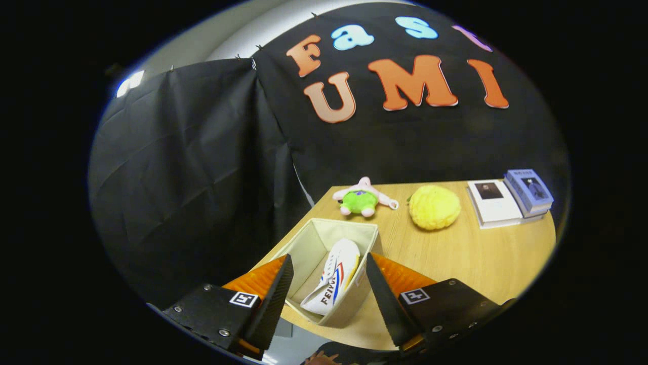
Query: Please report the distance between the lens and the spot at column 228, row 207. (Unit: cm)
Result: 78.9cm
Query: What's the distance from my viewpoint to the green plush toy at pixel column 360, row 200 (cm)?
Result: 60.0cm
Query: please estimate depth for the open storage box at pixel column 324, row 238
(Unit: cm)
Result: 45.7cm
Query: How far does the yellow ball at pixel column 435, row 206 lie from the point of view of this shot (cm)?
Result: 40.7cm
Query: is the worktop at pixel column 455, row 264 more distant from the lens than the spot at column 298, row 178
(yes/no)
Result: No
Query: Depth difference? the spot at column 330, row 143 vs. the spot at column 391, row 158. (Unit: cm)
Result: 15.1cm
Query: Compared with the spot at column 465, row 145, is the spot at column 327, row 67 closer to the camera? (yes/no)
Result: No
